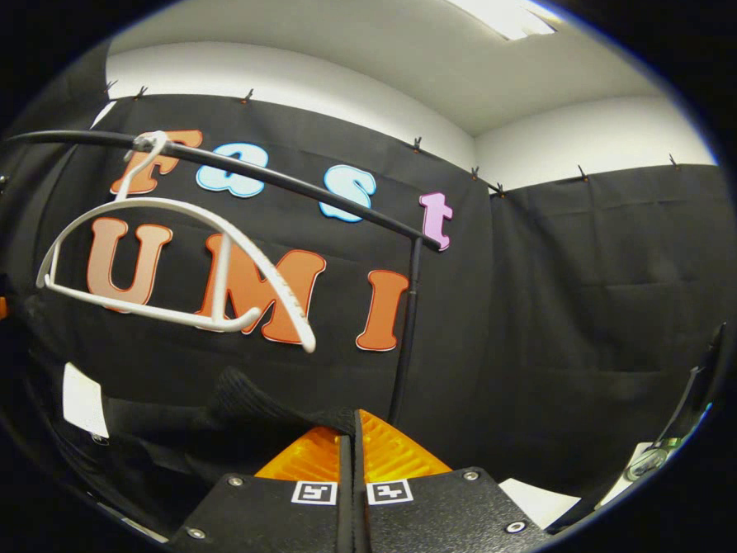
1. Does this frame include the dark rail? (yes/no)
Yes
